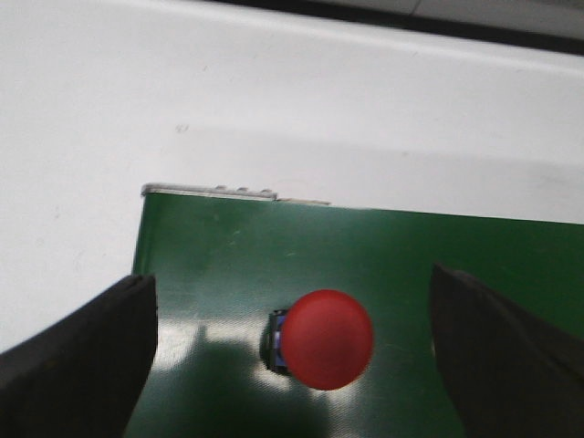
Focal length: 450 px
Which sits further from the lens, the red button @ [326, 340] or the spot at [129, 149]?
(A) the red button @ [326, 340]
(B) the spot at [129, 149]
(B)
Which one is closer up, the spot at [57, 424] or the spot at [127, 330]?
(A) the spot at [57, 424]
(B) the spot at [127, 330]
(A)
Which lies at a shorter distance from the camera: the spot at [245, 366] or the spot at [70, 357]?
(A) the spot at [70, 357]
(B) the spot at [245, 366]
(A)
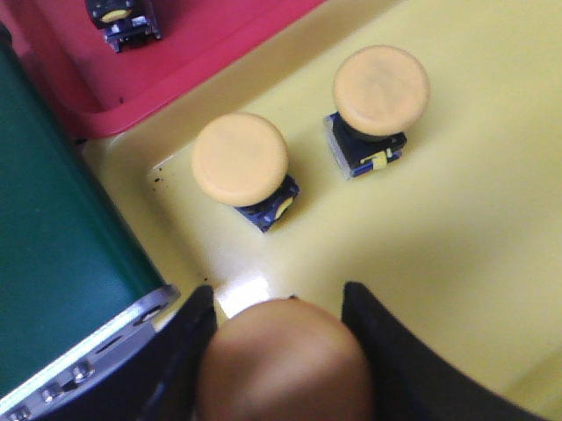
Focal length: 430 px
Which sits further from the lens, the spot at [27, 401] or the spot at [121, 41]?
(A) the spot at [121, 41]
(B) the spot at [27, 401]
(A)
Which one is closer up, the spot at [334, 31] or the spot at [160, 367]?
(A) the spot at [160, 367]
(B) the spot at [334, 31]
(A)
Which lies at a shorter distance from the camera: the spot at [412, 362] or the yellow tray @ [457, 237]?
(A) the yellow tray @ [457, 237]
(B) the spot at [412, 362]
(B)
